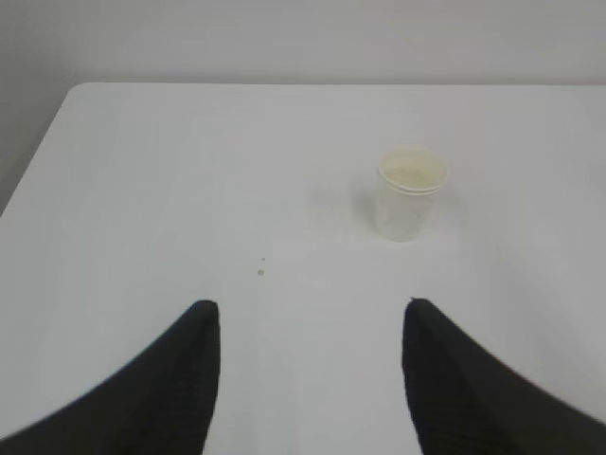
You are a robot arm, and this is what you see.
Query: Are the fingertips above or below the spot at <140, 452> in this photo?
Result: above
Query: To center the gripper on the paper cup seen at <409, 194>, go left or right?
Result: right
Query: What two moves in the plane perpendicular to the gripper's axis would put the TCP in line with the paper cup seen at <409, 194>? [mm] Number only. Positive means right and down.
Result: [102, 77]
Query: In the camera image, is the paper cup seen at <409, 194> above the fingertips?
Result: yes
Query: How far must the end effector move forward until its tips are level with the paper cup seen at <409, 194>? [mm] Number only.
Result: 338
